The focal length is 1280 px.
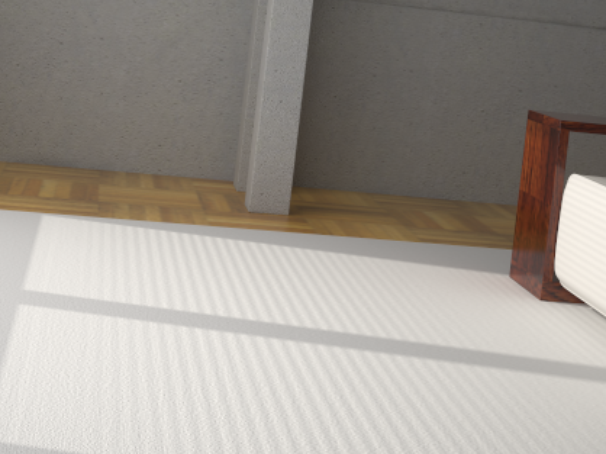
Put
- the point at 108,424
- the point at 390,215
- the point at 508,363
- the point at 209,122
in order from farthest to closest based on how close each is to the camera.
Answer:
the point at 209,122, the point at 390,215, the point at 508,363, the point at 108,424

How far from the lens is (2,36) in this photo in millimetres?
6960

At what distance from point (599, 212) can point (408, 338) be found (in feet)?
2.91

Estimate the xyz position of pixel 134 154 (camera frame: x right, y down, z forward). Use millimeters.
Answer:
(-936, -405, 7190)

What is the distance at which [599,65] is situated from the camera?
7.50 metres

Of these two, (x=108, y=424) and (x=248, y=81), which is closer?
(x=108, y=424)

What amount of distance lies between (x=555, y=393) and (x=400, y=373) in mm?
464

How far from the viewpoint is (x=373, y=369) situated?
13.1 feet

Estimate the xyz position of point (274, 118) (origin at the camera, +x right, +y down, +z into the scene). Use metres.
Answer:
(-0.14, -0.53, 6.31)

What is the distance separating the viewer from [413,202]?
7.27m

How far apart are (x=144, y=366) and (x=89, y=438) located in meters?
0.61

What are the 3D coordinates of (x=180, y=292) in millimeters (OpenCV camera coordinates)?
(-430, 222, 4655)

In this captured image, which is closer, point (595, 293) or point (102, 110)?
point (595, 293)

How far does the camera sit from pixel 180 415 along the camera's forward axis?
11.1 ft

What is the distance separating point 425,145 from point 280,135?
1375 millimetres

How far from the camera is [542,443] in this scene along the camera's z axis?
3488mm

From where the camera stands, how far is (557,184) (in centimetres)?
507

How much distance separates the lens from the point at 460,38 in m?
7.34

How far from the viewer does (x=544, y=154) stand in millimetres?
5186

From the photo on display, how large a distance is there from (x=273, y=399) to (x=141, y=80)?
12.5 ft

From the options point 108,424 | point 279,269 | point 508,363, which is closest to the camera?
point 108,424

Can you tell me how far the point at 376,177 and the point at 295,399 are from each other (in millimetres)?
3903

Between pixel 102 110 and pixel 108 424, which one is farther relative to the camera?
pixel 102 110
